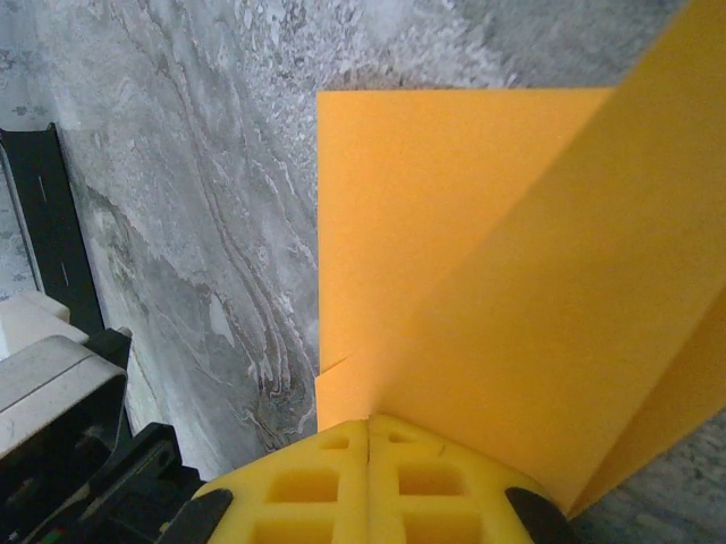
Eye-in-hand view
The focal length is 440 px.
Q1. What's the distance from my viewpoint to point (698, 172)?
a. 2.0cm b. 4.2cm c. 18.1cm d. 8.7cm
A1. b. 4.2cm

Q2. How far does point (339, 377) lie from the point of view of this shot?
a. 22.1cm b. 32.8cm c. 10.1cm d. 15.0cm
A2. c. 10.1cm

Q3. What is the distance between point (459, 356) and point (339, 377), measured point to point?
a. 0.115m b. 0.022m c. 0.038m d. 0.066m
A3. c. 0.038m

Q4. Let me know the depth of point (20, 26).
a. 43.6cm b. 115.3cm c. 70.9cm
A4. a. 43.6cm

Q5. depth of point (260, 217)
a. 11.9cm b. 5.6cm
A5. a. 11.9cm

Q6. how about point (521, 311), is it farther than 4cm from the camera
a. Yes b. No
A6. a. Yes

